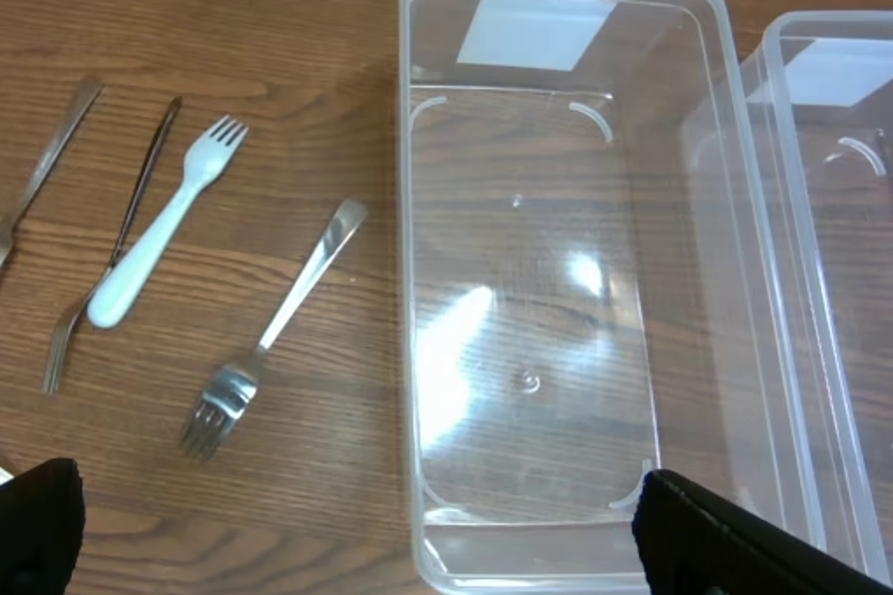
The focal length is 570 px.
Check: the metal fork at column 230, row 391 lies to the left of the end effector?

Yes

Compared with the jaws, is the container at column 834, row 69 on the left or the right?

right

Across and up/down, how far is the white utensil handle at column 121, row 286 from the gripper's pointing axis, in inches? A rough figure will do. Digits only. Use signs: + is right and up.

(-6, -3)

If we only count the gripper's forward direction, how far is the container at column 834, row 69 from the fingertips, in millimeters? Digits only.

315

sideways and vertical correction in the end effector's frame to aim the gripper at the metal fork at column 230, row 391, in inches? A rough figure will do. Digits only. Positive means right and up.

(-3, -5)

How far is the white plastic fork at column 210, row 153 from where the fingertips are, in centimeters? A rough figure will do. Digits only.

31

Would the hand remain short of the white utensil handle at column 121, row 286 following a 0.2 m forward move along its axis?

Yes

